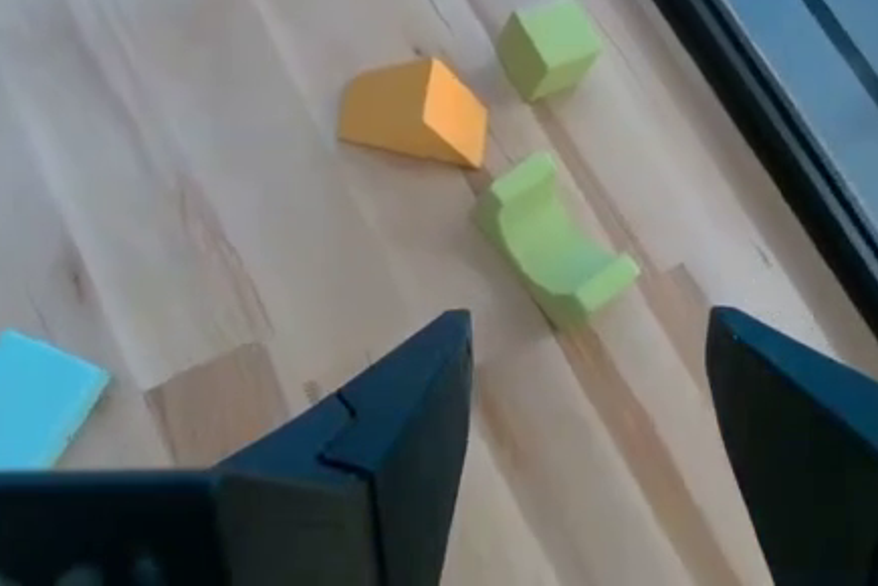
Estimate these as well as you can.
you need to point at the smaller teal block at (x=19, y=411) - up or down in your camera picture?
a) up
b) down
b)
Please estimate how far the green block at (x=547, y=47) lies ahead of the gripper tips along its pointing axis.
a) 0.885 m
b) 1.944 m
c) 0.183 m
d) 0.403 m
c)
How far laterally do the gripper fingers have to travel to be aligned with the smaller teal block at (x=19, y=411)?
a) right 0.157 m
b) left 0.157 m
b)
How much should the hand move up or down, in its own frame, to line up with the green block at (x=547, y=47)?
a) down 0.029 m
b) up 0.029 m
b)
